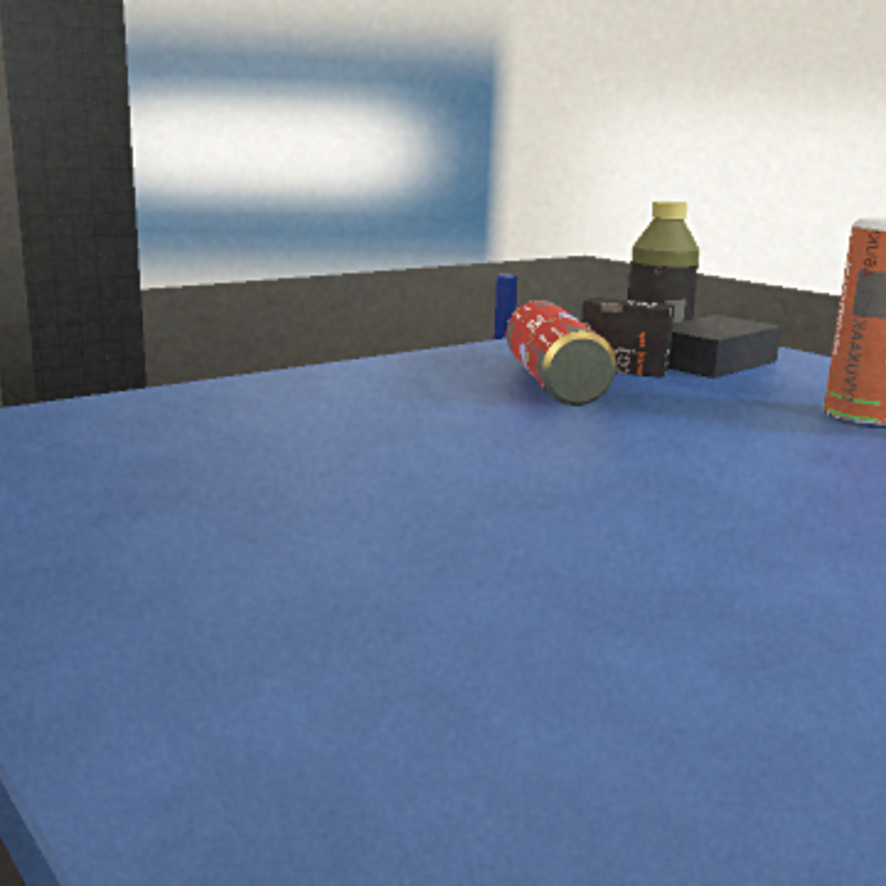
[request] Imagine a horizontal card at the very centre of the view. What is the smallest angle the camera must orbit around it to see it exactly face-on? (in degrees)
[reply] 72
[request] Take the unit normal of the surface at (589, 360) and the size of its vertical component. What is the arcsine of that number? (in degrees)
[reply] 0
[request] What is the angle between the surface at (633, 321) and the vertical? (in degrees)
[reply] 1
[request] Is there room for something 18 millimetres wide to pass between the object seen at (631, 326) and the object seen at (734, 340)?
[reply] No.
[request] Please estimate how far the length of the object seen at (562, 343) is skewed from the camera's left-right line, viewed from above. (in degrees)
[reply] 82
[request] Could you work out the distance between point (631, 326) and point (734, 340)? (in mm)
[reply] 86
